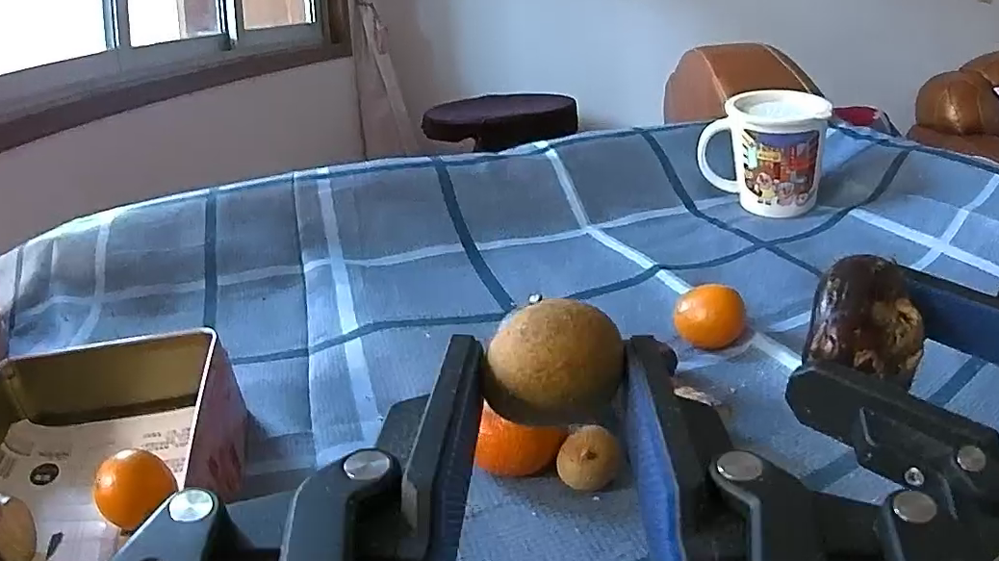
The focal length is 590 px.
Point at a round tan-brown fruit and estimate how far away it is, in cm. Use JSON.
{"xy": [558, 354], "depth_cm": 10.7}
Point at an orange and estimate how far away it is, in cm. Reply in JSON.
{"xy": [131, 485], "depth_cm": 17.3}
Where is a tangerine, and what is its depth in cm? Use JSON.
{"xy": [504, 446], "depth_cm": 21.8}
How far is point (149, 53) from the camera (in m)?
1.33
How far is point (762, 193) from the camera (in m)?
0.50
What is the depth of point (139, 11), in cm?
132.9
